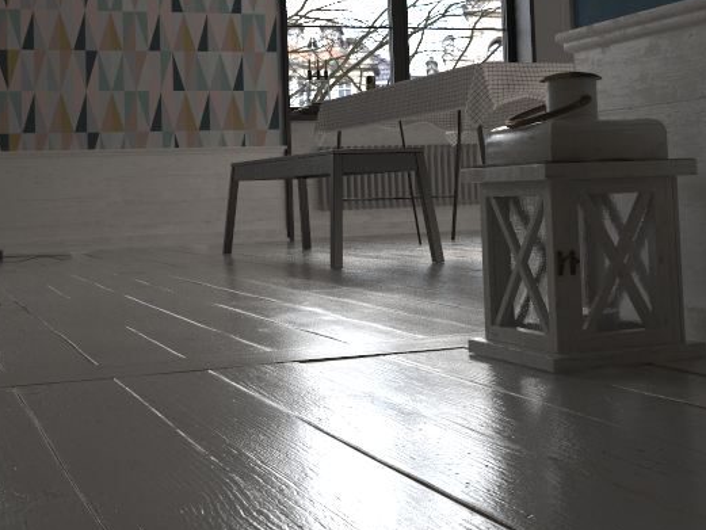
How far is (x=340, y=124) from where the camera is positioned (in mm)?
6168

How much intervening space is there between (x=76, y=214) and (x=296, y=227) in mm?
1485

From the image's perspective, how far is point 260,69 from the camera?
24.5 ft

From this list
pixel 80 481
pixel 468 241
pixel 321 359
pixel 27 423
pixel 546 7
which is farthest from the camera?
pixel 546 7

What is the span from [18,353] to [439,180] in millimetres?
5958

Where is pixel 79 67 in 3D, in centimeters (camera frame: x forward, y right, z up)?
(708, -164, 118)

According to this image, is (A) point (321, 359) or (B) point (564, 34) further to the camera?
(B) point (564, 34)

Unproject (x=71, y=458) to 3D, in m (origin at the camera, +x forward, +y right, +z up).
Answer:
(1.39, -0.32, -0.22)

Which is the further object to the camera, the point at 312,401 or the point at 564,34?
the point at 564,34

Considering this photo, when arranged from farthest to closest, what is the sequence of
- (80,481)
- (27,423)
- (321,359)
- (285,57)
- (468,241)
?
1. (285,57)
2. (468,241)
3. (321,359)
4. (27,423)
5. (80,481)

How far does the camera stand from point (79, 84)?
23.2ft

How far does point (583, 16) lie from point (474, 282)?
147cm

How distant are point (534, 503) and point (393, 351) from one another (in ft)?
3.47

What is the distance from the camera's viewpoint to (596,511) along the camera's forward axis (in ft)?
3.57

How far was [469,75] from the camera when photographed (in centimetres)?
477

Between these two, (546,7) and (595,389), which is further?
(546,7)

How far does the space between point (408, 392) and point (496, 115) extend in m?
4.68

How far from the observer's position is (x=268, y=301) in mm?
3325

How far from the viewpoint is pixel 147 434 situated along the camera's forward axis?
4.99 ft

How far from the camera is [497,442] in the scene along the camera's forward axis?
139 centimetres

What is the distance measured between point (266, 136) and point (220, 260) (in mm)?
2187

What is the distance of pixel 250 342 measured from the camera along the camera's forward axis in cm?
241

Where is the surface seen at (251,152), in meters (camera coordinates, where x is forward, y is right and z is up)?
(7.46, -0.63, 0.70)
